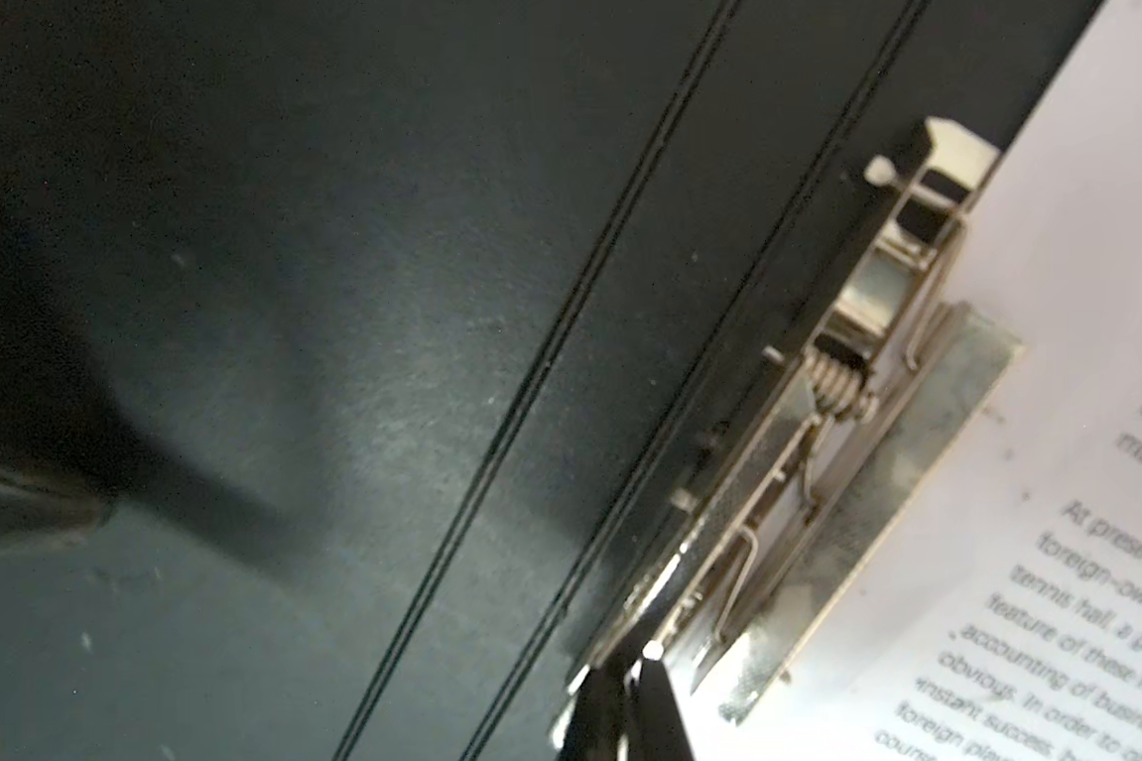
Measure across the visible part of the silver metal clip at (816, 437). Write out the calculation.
Actual size ≈ 2.6 cm
Opposite edges: (745, 396), (910, 493)
Apparent size = √((910 − 745)² + (493 − 396)²) = 191 px
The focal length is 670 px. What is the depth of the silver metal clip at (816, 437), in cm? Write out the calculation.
Distance = focal length × actual size ÷ apparent size = 670 × 2.6 ÷ 191 = 9.1 cm
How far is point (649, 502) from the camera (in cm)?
10.1
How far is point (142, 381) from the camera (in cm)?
10.4
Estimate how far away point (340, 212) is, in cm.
9.3
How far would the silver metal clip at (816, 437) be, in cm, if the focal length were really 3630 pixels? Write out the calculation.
Distance = focal length × actual size ÷ apparent size = 3630 × 2.6 ÷ 191 = 49.4 cm
